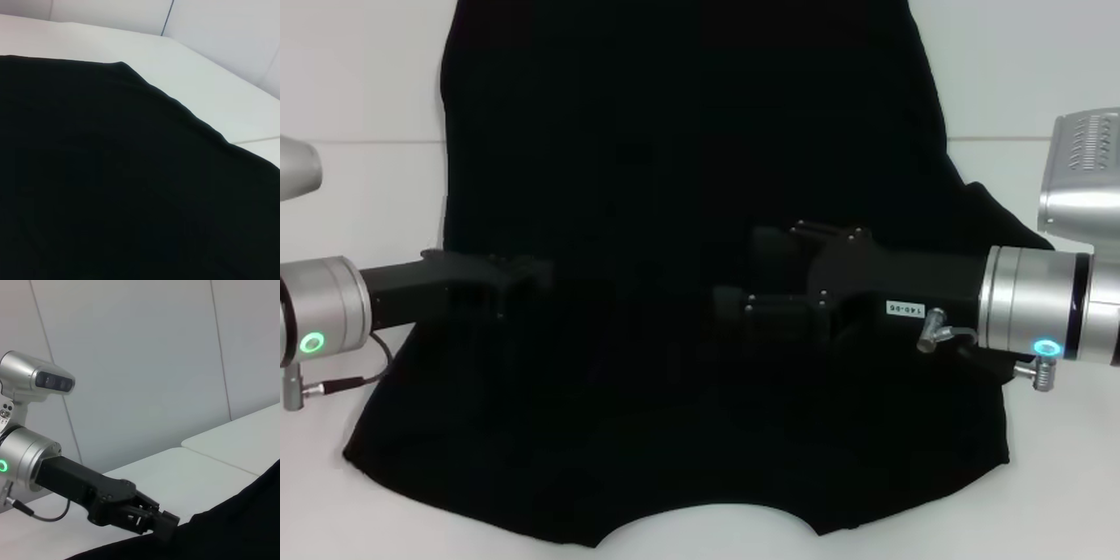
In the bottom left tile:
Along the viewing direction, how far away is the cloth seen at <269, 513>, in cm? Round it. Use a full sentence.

The camera is separated from the cloth seen at <269, 513> by 46 cm.

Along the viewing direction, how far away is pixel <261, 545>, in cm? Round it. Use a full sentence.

The camera is separated from pixel <261, 545> by 41 cm.

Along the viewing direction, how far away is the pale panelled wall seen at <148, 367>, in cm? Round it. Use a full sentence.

The camera is separated from the pale panelled wall seen at <148, 367> by 80 cm.

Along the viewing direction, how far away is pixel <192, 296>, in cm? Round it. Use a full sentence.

The camera is separated from pixel <192, 296> by 80 cm.

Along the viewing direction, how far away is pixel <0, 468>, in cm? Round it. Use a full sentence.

The camera is separated from pixel <0, 468> by 40 cm.

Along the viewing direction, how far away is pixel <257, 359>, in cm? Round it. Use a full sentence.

The camera is separated from pixel <257, 359> by 90 cm.

